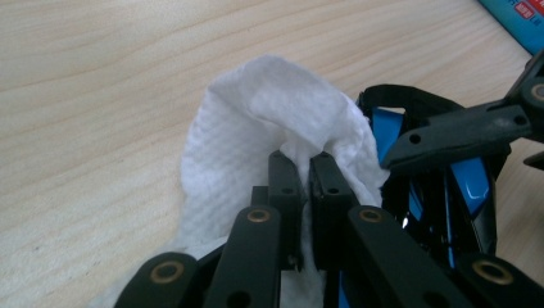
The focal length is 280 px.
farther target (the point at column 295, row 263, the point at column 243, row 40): the point at column 243, row 40
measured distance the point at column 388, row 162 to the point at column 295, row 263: 0.039m
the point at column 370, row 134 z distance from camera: 0.089m
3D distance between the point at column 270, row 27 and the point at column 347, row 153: 0.088m
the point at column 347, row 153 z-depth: 0.090m
